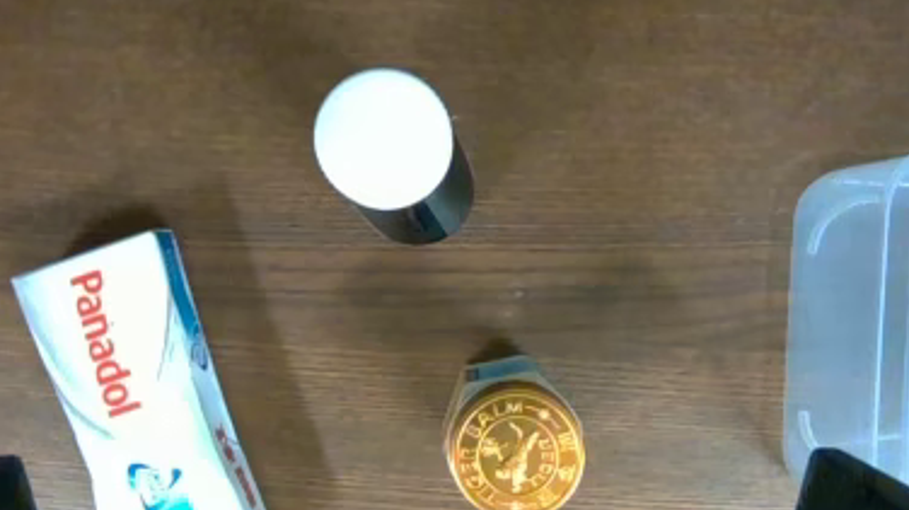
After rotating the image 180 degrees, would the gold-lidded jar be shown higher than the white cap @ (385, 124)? Yes
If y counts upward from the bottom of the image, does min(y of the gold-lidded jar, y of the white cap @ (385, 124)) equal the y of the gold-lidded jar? Yes
